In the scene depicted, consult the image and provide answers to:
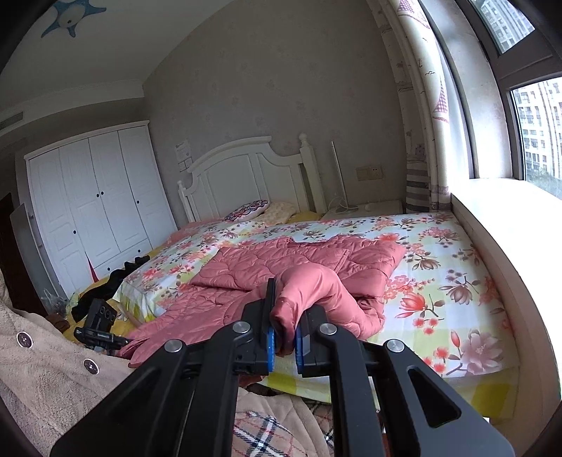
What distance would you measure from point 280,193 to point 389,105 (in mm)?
1007

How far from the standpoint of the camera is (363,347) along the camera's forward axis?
2.86 inches

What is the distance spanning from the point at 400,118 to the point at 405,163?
0.289 m

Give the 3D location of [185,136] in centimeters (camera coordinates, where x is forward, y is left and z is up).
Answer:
(190.3, 98.8, 98.0)

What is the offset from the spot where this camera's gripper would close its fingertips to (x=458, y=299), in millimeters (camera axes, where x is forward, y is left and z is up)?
(140, -302, -79)

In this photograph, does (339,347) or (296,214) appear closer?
(339,347)

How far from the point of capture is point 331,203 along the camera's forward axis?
1494 millimetres

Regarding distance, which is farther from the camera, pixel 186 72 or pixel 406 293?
pixel 186 72

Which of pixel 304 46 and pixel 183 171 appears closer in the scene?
pixel 304 46

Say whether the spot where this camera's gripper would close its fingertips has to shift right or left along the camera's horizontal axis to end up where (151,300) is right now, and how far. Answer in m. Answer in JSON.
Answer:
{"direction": "left", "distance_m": 0.400}

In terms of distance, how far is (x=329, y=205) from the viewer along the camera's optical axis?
1500mm

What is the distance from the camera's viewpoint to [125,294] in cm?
65.2

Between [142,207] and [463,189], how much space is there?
2.750m

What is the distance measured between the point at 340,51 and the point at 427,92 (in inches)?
37.01

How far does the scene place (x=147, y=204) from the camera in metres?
2.188

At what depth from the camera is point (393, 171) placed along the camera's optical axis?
3.961ft

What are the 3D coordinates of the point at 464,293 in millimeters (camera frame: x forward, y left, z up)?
(275, -326, -108)

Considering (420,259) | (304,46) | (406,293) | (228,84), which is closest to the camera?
(406,293)

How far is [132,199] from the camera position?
2.028m

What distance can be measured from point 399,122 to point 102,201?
273.7 cm

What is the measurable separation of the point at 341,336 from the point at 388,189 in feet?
4.590

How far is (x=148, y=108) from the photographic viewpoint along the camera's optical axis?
2.021 metres

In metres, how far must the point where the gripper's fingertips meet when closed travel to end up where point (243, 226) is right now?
0.863

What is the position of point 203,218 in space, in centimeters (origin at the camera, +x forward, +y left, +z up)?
(215.6, 82.5, 14.9)

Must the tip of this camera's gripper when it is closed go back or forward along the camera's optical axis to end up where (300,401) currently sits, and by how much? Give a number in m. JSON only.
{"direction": "forward", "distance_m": 0.107}

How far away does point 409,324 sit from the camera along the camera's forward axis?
276mm

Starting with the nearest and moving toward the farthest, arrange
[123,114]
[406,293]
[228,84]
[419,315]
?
[419,315] < [406,293] < [228,84] < [123,114]
